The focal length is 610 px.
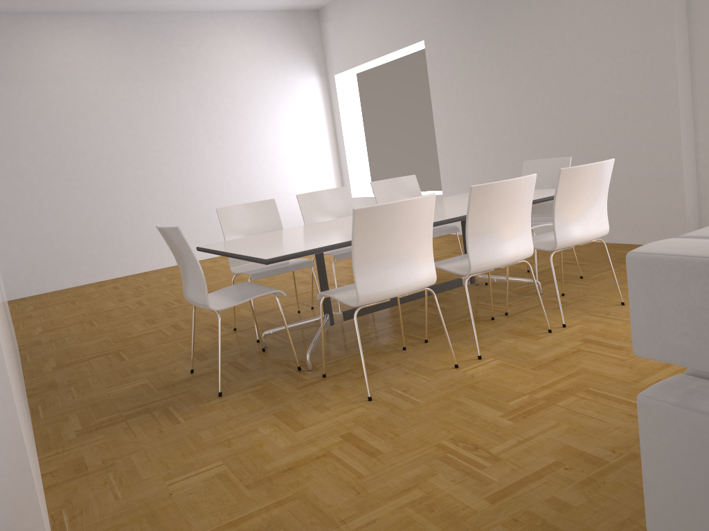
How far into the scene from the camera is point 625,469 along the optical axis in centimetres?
205

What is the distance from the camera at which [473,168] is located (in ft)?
24.0

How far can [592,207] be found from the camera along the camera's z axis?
145 inches

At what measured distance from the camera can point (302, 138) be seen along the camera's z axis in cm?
966

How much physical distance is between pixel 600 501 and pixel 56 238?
7699 millimetres

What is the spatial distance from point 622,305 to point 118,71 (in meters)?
7.09

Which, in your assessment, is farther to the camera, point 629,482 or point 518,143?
point 518,143

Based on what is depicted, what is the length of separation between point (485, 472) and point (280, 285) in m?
4.17

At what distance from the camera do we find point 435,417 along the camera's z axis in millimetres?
2654

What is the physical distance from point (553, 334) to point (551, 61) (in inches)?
140

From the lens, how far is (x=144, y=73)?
27.6ft

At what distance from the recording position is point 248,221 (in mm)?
4656

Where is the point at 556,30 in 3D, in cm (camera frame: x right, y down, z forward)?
(195, -215, 592)

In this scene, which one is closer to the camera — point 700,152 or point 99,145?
point 700,152

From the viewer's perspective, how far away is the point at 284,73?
371 inches

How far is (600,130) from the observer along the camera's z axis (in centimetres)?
573

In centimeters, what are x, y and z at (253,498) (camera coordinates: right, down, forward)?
(-36, 89, 222)

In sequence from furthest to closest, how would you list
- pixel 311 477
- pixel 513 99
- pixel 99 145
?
pixel 99 145 → pixel 513 99 → pixel 311 477

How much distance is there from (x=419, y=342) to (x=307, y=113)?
21.8 feet

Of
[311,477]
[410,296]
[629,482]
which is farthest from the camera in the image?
[410,296]

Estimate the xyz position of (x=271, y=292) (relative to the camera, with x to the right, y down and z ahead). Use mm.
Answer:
(-467, 221, 3434)

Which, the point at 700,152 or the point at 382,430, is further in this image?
the point at 700,152

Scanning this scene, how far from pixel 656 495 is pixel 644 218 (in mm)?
4537
